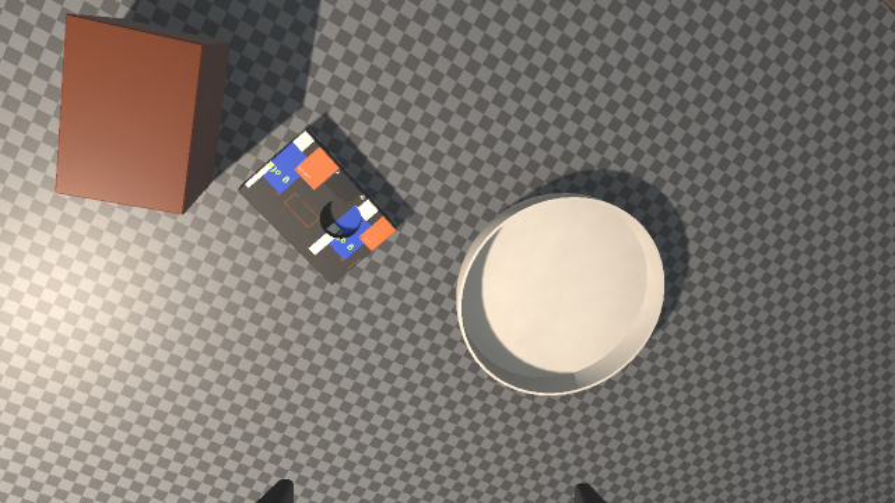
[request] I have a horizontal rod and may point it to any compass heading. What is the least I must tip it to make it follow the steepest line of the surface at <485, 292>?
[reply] ~0°
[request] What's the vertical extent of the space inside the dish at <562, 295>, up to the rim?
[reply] ~1.8 centimetres
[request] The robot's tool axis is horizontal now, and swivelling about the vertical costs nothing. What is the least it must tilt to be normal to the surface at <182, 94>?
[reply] ~90°
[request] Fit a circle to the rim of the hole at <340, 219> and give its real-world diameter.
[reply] ~2.4 centimetres
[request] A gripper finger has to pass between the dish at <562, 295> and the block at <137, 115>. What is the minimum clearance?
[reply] ~15.8 centimetres
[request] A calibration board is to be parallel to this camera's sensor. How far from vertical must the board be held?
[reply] ~70°
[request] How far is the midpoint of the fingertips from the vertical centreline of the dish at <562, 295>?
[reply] ~13.3 centimetres
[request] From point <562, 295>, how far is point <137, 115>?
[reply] ~27.6 centimetres
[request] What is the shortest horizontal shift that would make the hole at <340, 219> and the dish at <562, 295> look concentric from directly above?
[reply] ~15.0 centimetres
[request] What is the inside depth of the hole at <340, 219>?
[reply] ~0.9 centimetres
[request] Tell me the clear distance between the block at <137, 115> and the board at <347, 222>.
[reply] ~1.6 centimetres
